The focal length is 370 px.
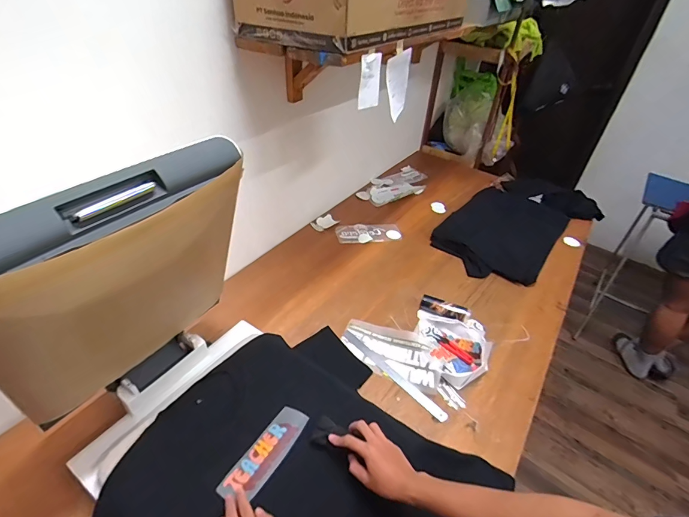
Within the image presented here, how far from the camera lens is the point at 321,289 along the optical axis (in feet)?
3.738

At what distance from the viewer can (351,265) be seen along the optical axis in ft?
4.019

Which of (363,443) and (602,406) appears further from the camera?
(602,406)

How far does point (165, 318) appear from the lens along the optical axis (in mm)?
750

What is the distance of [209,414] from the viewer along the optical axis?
2.334 ft

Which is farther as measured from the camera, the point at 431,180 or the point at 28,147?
the point at 431,180

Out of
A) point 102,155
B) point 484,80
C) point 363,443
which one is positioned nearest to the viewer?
point 363,443

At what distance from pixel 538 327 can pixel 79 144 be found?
1.319m

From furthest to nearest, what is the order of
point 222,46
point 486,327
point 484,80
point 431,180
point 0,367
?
point 484,80 → point 431,180 → point 486,327 → point 222,46 → point 0,367

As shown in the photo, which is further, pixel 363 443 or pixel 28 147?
pixel 28 147

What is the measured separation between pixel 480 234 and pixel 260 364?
3.366 feet

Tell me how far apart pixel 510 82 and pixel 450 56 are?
373mm

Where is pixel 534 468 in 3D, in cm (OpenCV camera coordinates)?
(78.6, 86.8, 154.1)

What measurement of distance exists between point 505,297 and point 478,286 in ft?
0.288

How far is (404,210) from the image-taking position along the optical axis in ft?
5.097

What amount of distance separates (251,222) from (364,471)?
0.845 m

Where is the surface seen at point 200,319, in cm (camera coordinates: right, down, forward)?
(-39.5, 16.8, 101.8)

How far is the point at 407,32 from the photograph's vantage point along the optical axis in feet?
2.799

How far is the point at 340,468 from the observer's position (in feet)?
2.209

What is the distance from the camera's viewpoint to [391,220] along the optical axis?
1.519m

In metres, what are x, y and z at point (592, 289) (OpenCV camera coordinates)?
(1.562, 0.194, 2.338)

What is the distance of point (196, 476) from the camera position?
24.67 inches

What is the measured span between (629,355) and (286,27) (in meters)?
2.314
